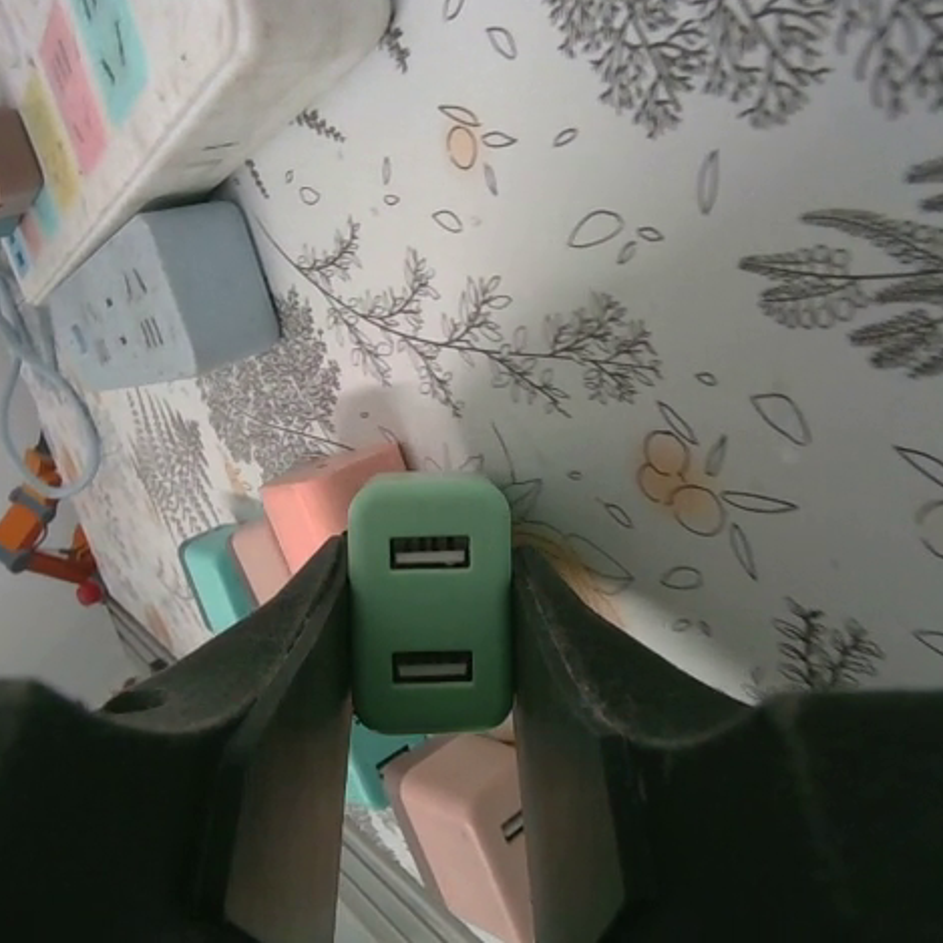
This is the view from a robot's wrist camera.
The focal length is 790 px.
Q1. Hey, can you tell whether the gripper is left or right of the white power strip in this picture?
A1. Right

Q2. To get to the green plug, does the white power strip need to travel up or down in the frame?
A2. Down

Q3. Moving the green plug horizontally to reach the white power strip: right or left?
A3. Left

